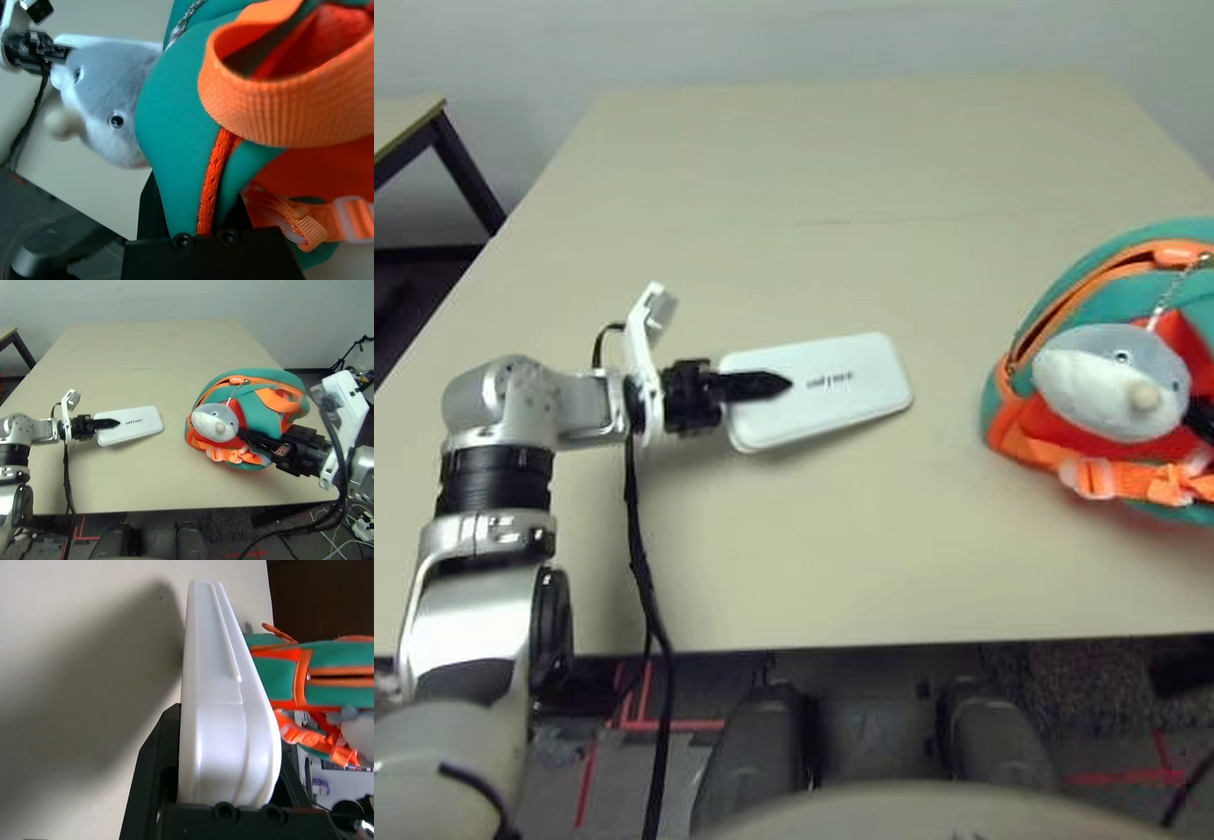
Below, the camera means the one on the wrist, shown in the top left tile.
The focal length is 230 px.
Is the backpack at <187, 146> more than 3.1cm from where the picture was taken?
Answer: yes
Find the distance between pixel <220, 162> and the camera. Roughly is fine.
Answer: Somewhere near 7cm.
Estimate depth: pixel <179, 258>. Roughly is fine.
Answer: 6cm from the camera.
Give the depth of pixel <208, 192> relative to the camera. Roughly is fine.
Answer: 7cm from the camera.
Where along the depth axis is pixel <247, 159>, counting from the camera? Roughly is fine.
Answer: 7cm.
